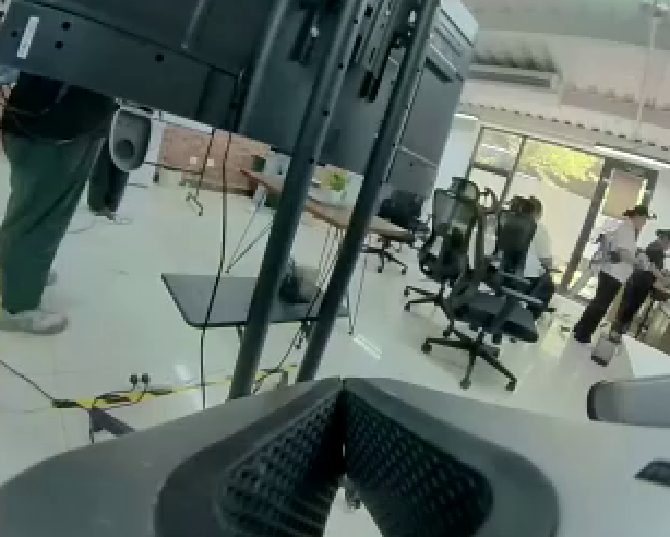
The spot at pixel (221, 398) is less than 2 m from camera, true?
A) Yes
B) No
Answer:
A
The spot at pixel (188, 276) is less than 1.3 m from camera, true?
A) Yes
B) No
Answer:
A
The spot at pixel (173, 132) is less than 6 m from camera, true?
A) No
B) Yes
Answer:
B
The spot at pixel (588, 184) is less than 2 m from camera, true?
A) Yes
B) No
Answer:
B
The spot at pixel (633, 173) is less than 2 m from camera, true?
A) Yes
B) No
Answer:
B
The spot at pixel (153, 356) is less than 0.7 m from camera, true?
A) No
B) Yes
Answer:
A
